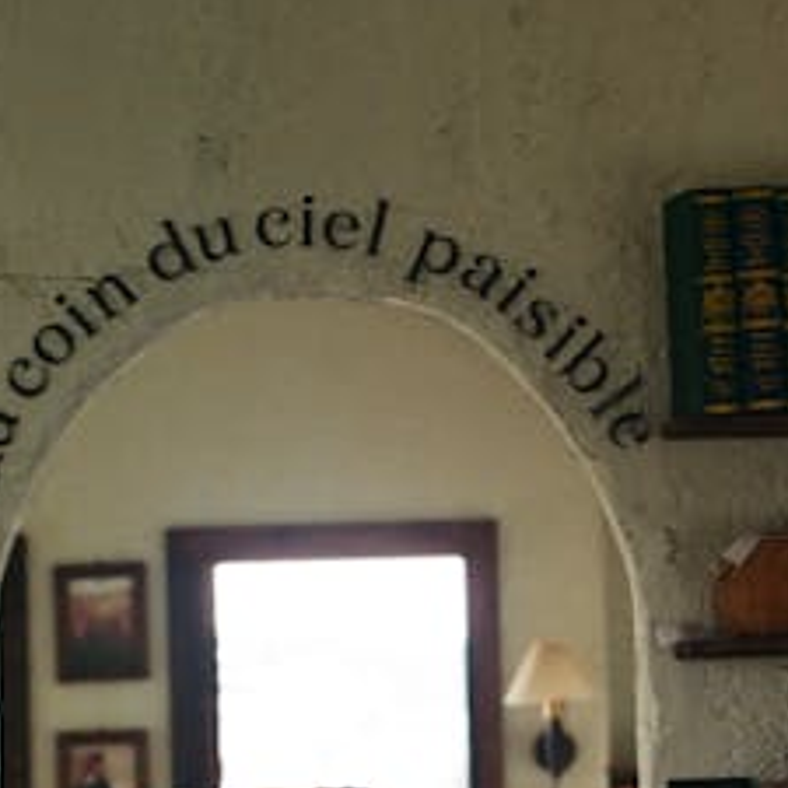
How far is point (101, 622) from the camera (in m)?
8.836
